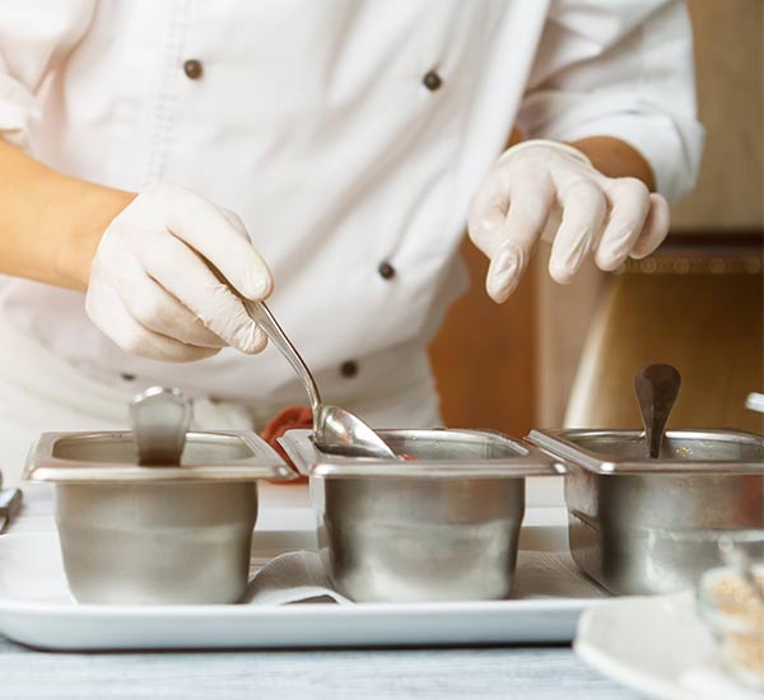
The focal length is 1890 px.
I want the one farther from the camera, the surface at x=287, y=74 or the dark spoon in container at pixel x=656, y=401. the surface at x=287, y=74
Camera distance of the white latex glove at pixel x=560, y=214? 1.42 m
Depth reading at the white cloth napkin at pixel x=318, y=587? 1.08 m
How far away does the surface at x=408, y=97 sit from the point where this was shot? 1.54 m
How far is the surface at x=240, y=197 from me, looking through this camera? 1.52 m
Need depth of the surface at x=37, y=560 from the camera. 1.13 m
